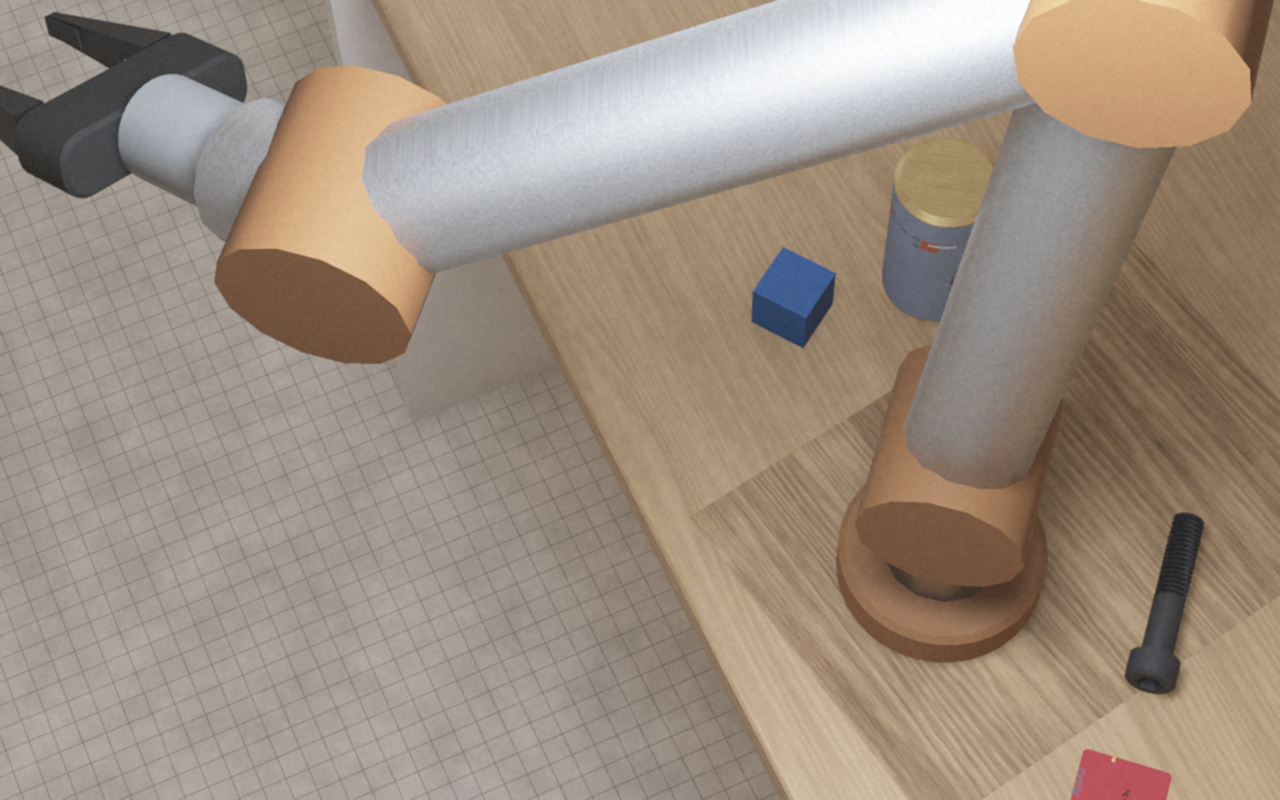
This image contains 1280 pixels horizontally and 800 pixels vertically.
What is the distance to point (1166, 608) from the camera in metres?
1.56

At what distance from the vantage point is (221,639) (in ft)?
8.09

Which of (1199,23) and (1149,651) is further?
(1149,651)

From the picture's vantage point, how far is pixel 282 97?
9.080 feet

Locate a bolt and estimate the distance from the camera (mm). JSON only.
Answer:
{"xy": [1166, 610], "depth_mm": 1560}

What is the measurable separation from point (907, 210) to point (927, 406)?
0.24 m

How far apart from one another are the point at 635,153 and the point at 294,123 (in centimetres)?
17.9

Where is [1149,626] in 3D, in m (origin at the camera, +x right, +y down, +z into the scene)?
(0.307, 0.137, 1.560)

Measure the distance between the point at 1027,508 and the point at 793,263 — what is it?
0.29 meters

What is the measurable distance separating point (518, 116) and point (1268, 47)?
811 millimetres

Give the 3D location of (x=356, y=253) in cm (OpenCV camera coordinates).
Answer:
(-12.8, -6.6, 117.0)

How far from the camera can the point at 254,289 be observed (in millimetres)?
1206

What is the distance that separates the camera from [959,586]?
1537 millimetres

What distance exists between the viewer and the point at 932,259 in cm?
161.9

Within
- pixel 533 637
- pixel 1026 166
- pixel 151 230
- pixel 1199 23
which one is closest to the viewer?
pixel 1199 23

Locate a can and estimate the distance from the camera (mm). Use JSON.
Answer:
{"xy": [932, 222], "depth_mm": 1585}

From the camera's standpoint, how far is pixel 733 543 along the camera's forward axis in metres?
1.61

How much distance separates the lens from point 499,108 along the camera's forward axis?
1161 millimetres

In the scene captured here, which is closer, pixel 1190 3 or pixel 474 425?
pixel 1190 3
